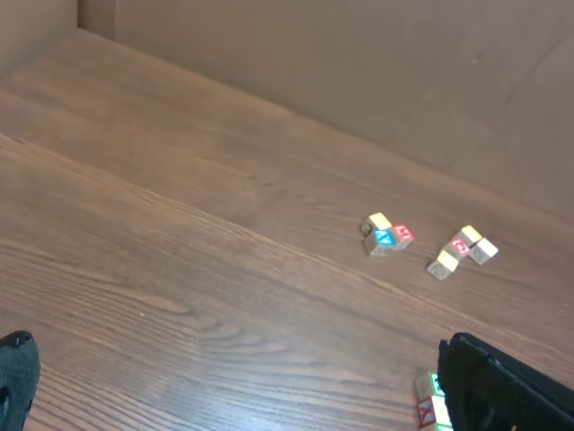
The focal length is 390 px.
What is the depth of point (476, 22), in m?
0.658
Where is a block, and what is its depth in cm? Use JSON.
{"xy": [443, 267], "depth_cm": 61.6}
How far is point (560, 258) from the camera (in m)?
0.756
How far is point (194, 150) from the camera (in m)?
0.680
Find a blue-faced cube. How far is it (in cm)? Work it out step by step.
Position in the image: (379, 241)
Edge pixels: (365, 243), (395, 243)
Size in pixels = 395 - 365 = 30 px
Actual size ~ 4.5 cm
Depth = focal length * actual size / size in pixels = 390 * 4.5 / 30 = 58.5 cm
